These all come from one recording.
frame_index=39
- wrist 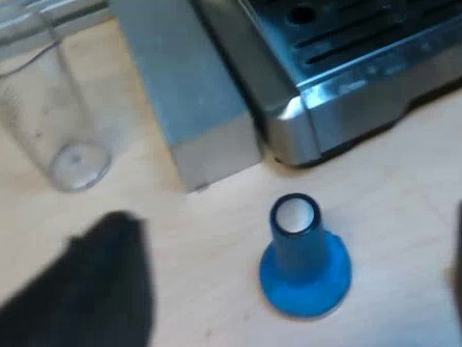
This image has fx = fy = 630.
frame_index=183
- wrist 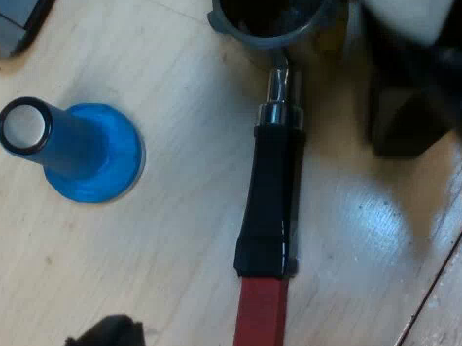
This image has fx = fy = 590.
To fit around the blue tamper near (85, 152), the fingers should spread 4.6 cm.
